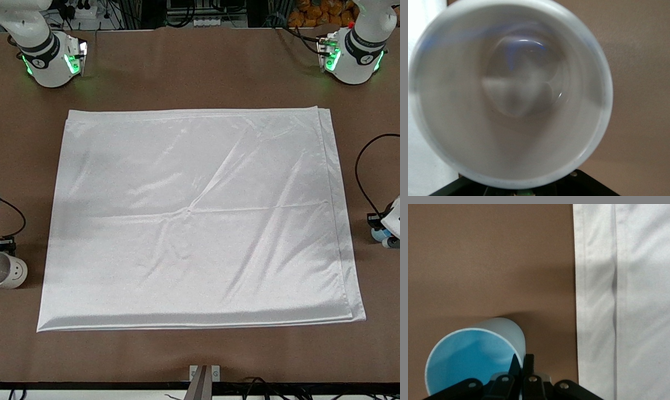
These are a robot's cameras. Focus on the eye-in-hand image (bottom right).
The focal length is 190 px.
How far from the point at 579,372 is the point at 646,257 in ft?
0.49

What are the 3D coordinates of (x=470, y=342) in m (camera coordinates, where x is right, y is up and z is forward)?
(-0.073, -0.043, 0.200)

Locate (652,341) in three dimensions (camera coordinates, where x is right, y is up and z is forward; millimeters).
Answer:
(128, -44, 214)

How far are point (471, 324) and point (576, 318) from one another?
11.9cm

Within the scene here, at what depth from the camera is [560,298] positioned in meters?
0.21

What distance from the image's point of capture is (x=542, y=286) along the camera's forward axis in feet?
0.68

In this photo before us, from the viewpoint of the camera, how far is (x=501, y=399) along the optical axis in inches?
3.64

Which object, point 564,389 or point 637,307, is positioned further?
point 637,307

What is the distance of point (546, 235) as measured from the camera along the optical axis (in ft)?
0.65

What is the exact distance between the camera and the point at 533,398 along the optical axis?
3.66 inches

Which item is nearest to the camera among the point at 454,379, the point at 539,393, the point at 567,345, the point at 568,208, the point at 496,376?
the point at 539,393

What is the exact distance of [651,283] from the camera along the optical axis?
0.667 feet

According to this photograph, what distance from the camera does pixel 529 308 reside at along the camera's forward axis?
21.0 cm

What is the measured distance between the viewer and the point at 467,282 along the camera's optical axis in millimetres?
206

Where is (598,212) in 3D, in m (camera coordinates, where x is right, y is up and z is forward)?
(0.061, 0.092, 0.192)

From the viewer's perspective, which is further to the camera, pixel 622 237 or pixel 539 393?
pixel 622 237

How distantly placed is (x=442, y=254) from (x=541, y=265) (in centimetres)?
10.8

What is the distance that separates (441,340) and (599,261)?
167 millimetres

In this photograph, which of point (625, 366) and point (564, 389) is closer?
point (564, 389)

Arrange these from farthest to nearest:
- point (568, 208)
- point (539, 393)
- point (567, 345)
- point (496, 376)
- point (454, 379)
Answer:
point (567, 345) > point (568, 208) > point (454, 379) > point (496, 376) > point (539, 393)

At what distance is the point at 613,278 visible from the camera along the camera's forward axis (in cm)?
20.3

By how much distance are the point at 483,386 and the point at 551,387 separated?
4.3 cm

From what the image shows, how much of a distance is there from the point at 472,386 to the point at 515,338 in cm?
6.0
